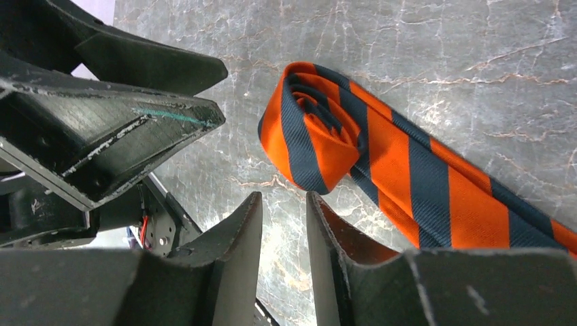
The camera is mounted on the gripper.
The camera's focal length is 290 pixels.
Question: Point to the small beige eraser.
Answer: not in frame

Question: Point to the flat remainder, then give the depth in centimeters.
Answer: 435,190, 14.8 cm

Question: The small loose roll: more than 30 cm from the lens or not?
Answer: no

